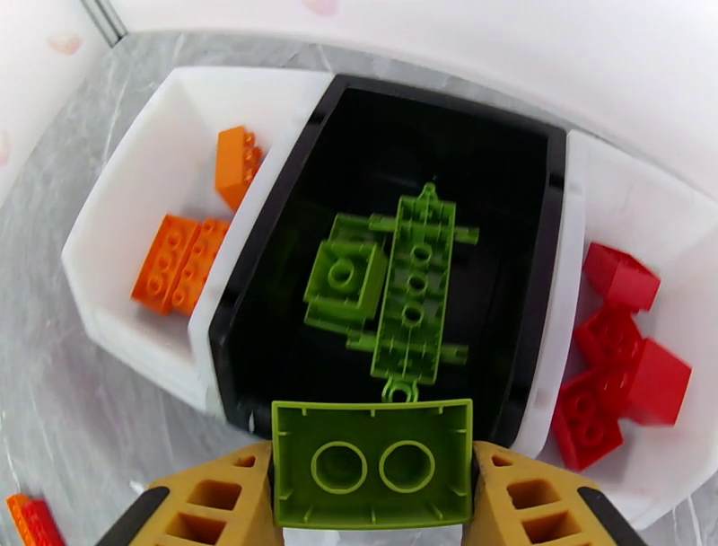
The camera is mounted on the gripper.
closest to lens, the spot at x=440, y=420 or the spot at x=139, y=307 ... The spot at x=440, y=420
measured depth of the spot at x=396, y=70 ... 27 centimeters
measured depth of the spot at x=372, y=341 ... 18 centimeters
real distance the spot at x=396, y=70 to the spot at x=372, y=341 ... 22 centimeters
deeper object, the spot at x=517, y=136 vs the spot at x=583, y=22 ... The spot at x=583, y=22
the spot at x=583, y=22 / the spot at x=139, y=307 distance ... 38 centimeters
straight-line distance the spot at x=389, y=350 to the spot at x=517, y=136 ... 12 centimeters
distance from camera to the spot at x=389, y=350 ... 18 centimeters
